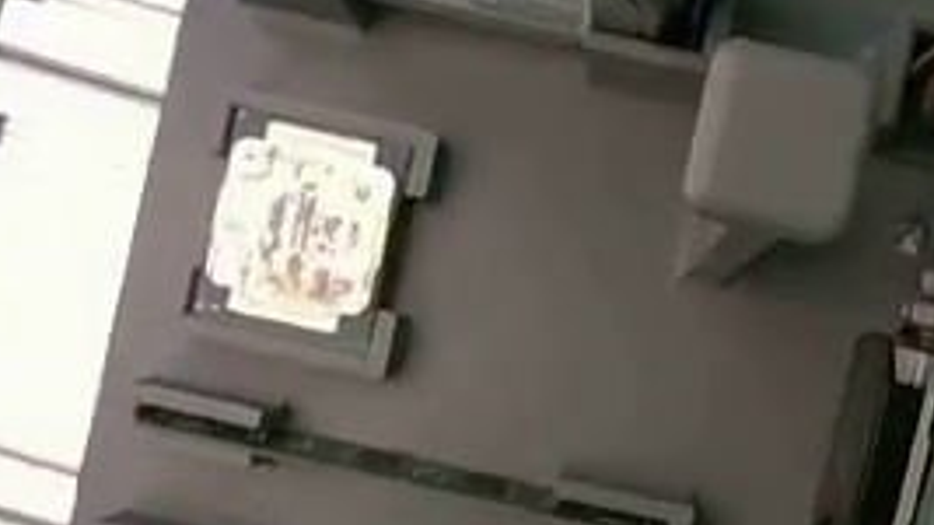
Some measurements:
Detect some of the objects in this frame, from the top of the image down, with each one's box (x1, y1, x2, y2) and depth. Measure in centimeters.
1. gray plastic block: [682, 38, 875, 245], 22.7 cm
2. computer processor: [203, 119, 399, 332], 34.9 cm

